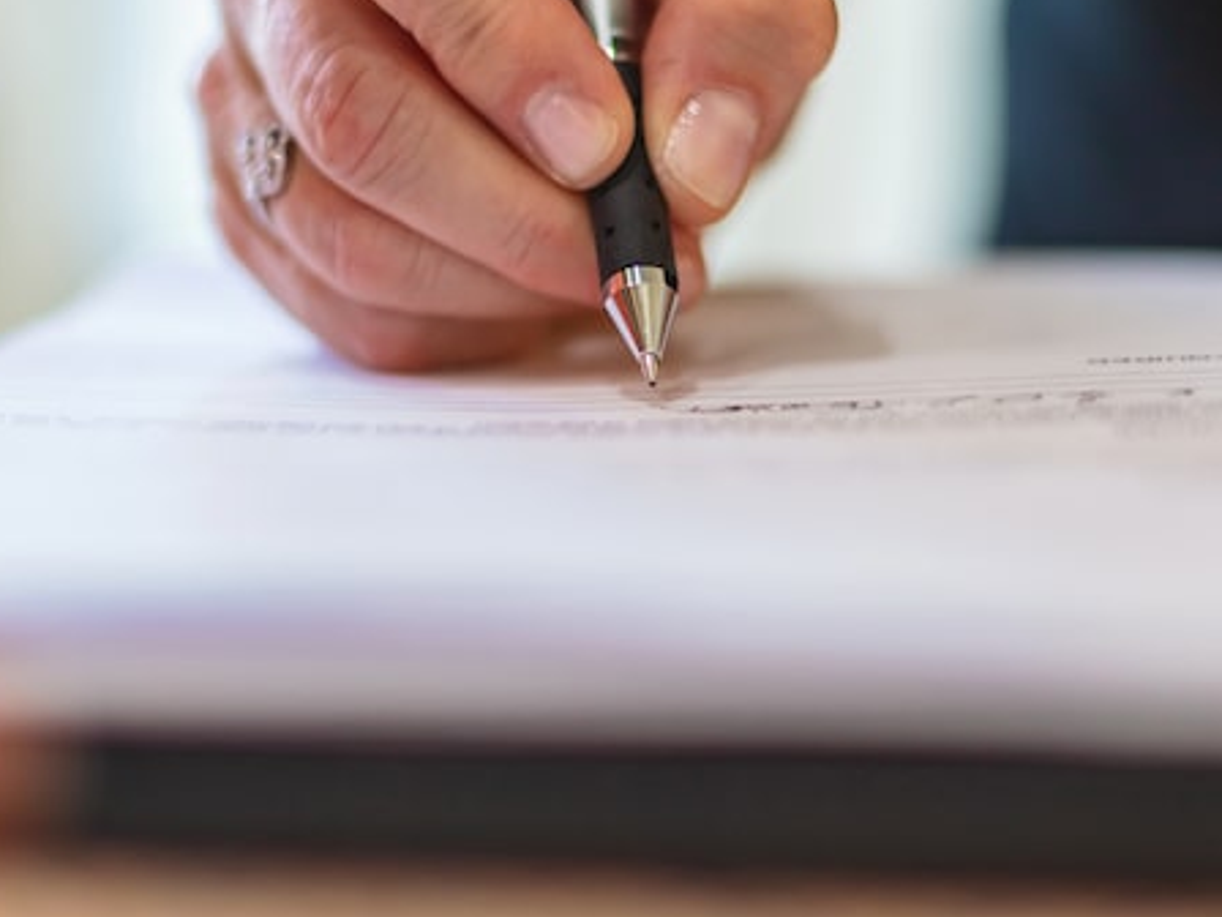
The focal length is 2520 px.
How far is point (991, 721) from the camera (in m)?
0.294
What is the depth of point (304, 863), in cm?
29.5
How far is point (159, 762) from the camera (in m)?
0.295
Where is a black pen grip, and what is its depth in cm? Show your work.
Location: (631, 203)
Opposite edges: (628, 61), (634, 266)
Apparent size = sqrt((634 - 628)^2 + (266 - 61)^2) = 205 px
True size: about 3.7 cm
Distance from the camera = focal length * true size / apparent size = 2520 * 3.7 / 205 = 45.5 cm
